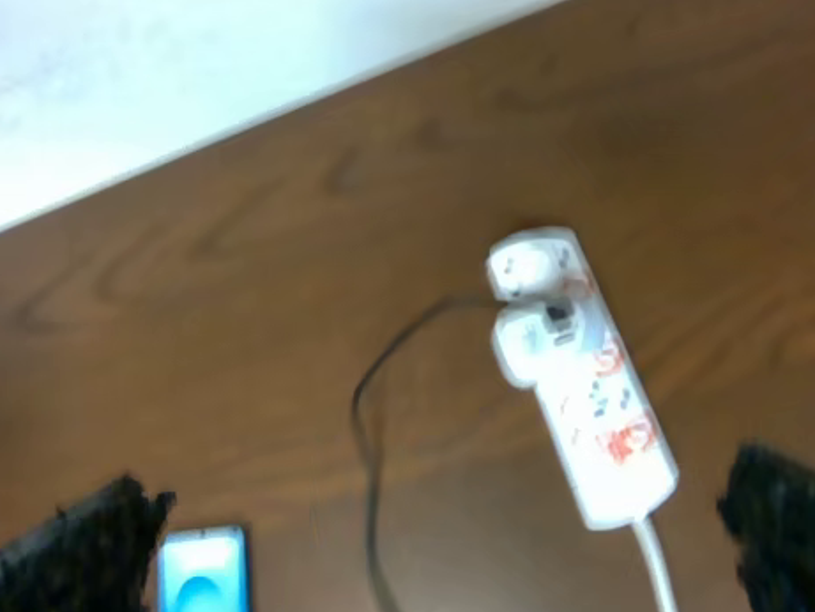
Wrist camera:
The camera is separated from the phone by 44.5 cm.
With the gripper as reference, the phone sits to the left.
